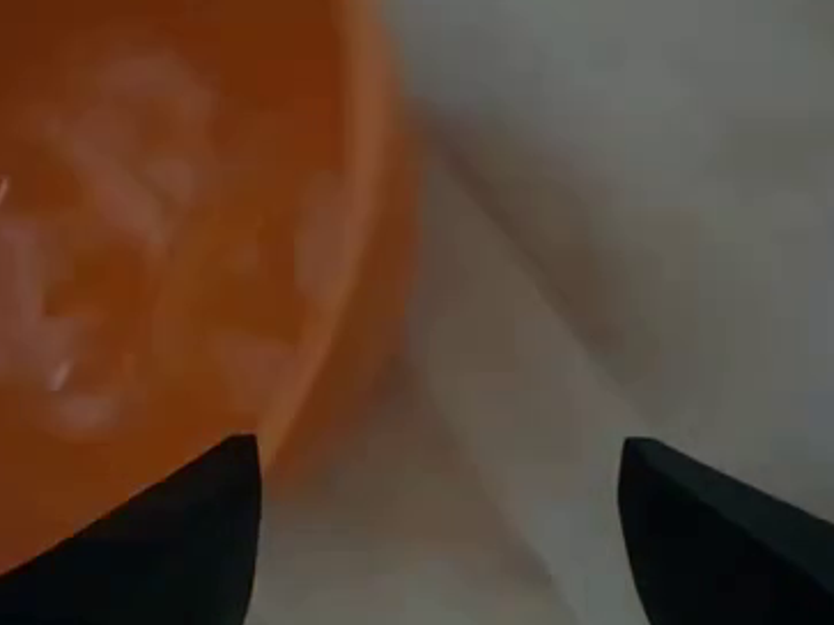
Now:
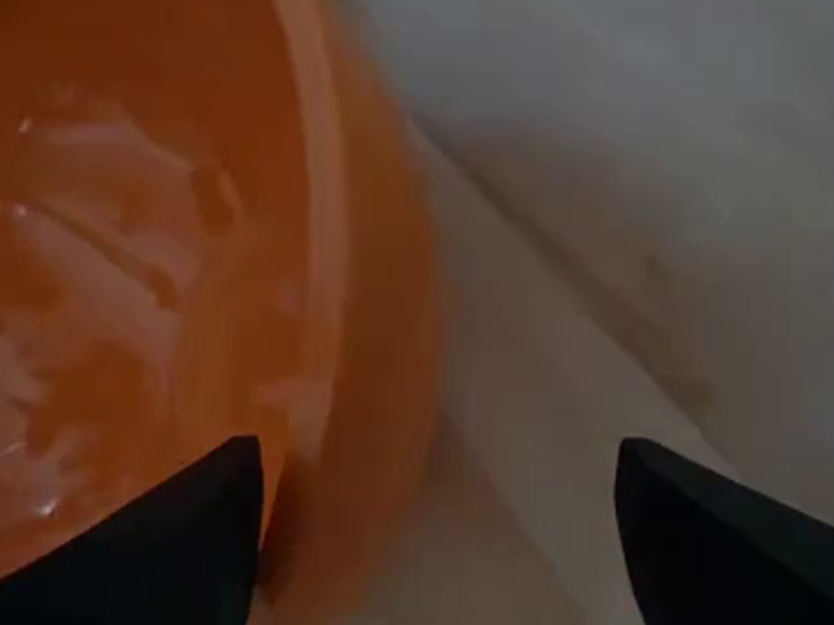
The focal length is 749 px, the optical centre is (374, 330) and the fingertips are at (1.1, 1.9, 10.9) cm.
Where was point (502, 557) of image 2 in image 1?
[433, 455]
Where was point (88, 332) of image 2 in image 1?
[99, 232]
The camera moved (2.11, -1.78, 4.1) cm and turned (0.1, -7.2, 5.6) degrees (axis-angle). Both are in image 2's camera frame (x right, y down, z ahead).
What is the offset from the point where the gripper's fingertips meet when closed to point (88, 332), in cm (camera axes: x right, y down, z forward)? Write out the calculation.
Match in image 1: (99, 232)
Lens distortion: small
With the camera's turn undone = (99, 232) rotated by (-0.1, 7.2, -5.6) degrees = (194, 259)
Parallax in x = 194 - 88 = 106 px
Pixels from centre = 194 - 374 = -180 px
Depth = (focal length * move right - pixels from centre * move ahead) / parallax = (749 * 2.11 - (-180) * 4.1) / 106 = (1580.39 - (-738)) / 106 = 2318.39 / 106 = 21.9 cm
Right of the camera = (x - centre x) * depth / focal length = (88 - 374) * 21.9 / 749 = -8.4 cm
Down from the camera = (y - centre y) * depth / focal length = (332 - 330) * 21.9 / 749 = 0.1 cm
Offset = (right, down, depth) - fingertips = (-8.4, 0.1, 21.9) - (1.1, 1.9, 10.9) = (-9.5, -1.8, 11.0) cm
Is that point where the fingertips would close? no
